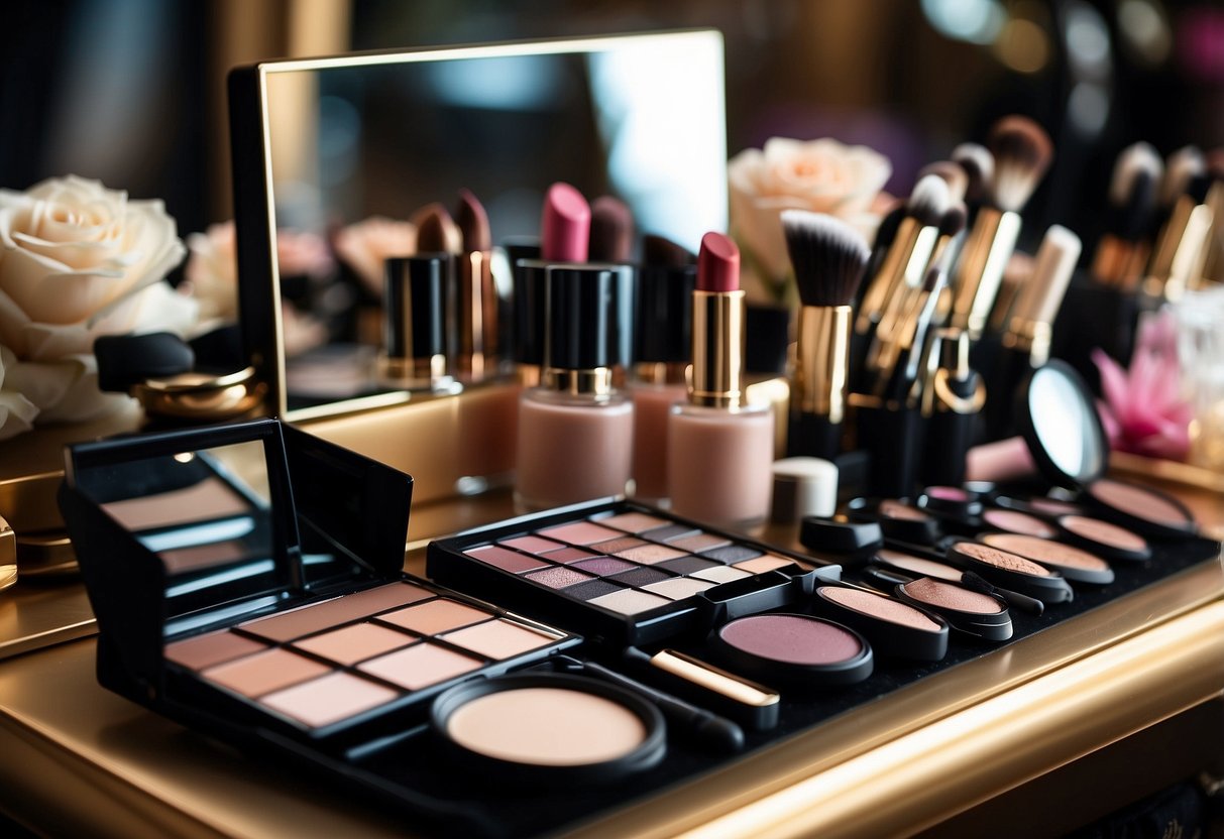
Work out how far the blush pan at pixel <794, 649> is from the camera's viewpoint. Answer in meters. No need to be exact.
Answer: approx. 0.53 meters
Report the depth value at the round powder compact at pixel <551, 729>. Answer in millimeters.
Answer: approx. 479 millimeters
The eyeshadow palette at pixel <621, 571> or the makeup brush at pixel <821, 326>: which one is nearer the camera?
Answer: the eyeshadow palette
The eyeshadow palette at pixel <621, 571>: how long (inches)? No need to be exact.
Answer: approx. 5 inches
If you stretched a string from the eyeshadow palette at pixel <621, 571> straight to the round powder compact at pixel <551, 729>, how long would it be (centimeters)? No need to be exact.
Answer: approx. 10 centimeters
